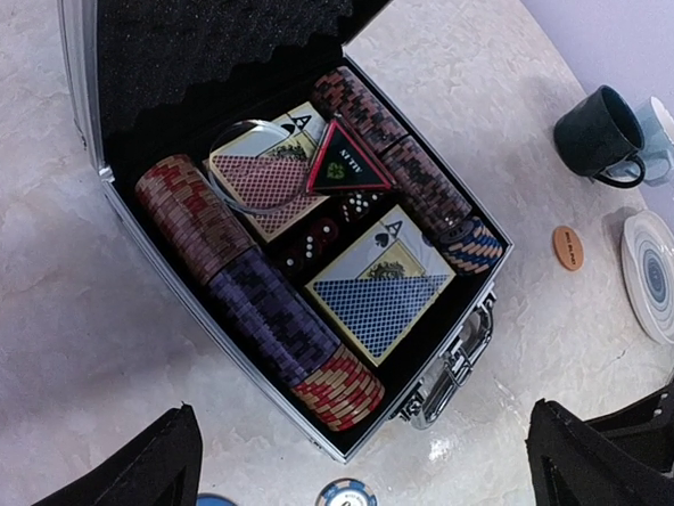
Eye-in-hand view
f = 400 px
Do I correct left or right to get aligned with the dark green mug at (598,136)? That's right.
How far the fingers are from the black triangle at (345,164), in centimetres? About 19.3 centimetres from the black triangle at (345,164).
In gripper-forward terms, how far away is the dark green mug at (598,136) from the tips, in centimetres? 32.8 centimetres ahead.
